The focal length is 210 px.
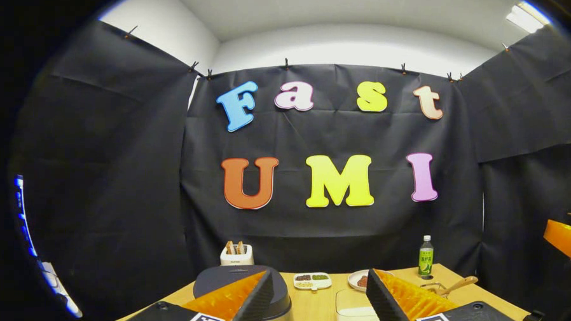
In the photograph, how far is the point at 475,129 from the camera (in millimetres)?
777

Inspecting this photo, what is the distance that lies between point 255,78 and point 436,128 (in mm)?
1128

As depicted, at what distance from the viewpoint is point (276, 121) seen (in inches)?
42.72

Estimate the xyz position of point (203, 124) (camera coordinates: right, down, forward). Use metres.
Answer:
(-0.496, -0.254, 1.135)

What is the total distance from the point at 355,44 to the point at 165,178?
166.1 centimetres

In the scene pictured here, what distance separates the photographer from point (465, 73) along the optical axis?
36.00 inches

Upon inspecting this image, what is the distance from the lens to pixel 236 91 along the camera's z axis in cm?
117.7

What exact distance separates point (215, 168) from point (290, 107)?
0.54m

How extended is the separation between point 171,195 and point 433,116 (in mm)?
1533

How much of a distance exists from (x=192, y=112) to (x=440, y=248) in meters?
1.66

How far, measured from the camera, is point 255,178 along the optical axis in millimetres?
1014

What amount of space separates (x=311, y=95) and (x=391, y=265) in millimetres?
1130

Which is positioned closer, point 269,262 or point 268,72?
point 269,262

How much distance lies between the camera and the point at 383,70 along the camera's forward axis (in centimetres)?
106.9

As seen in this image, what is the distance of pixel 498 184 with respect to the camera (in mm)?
600

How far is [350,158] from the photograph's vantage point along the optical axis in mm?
968

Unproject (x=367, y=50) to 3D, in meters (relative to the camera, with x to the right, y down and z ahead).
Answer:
(0.557, -0.988, 1.250)

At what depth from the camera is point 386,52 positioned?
3.970ft

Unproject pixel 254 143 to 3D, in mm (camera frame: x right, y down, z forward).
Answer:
(-164, -101, 1063)
